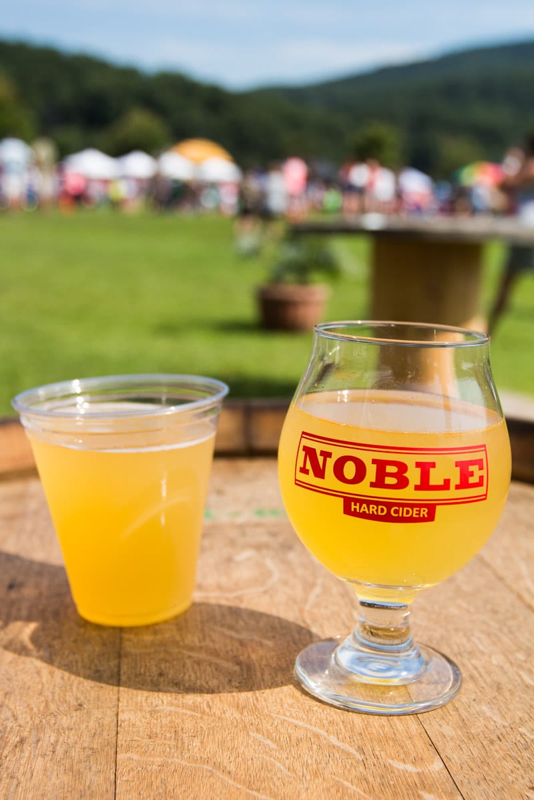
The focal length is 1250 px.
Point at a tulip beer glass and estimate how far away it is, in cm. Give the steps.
Location: (390, 495)
Endpoints: (374, 712), (404, 325)
Span in the image = √((404 − 374)² + (712 − 325)²) = 388 px
Physical span ≈ 14.5 cm
Depth = focal length × physical span ÷ span in the image = 1250 × 14.5 ÷ 388 = 46.7 cm
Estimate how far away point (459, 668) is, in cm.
48.3
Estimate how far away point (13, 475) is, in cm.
67.6
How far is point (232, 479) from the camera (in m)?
0.678
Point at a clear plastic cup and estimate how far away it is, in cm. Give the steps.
Location: (125, 487)
Endpoints: (117, 377), (137, 624)
Span in the image = √((137 − 117)² + (624 − 377)²) = 248 px
Physical span ≈ 10.3 cm
Depth = focal length × physical span ÷ span in the image = 1250 × 10.3 ÷ 248 = 51.9 cm
